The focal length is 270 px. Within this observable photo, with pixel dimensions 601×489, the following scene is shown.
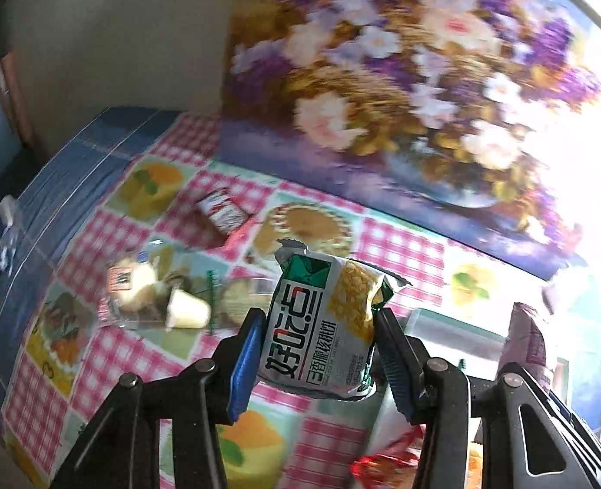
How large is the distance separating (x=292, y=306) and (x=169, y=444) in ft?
0.708

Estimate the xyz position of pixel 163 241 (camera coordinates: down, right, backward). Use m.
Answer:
(-0.004, -0.169, -0.297)

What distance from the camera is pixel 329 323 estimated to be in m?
0.106

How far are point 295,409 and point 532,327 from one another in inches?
8.12

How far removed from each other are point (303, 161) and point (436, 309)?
0.811 feet

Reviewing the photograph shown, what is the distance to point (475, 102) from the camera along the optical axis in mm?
217

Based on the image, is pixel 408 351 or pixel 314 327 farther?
pixel 314 327

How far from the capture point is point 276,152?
0.342 meters

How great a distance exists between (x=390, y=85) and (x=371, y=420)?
34.7cm

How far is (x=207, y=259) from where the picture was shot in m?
0.290

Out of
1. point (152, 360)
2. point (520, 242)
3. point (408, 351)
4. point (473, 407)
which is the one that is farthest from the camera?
point (520, 242)

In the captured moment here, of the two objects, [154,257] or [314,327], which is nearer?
[314,327]

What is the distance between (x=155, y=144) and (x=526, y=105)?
1.813 ft

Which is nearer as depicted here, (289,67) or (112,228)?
(289,67)

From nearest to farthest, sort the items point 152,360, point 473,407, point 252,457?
1. point 473,407
2. point 252,457
3. point 152,360

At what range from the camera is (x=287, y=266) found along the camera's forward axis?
0.118m

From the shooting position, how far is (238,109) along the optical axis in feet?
1.040

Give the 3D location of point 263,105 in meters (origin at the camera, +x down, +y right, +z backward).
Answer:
(-0.175, -0.050, -0.305)

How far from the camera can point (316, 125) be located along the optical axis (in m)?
0.302

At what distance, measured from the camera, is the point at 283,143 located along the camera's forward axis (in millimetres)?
330

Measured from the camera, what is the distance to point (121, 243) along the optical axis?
0.950 feet

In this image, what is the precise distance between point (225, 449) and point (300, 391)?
0.164 metres

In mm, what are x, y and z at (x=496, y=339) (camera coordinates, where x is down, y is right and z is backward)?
(112, 227, -234)
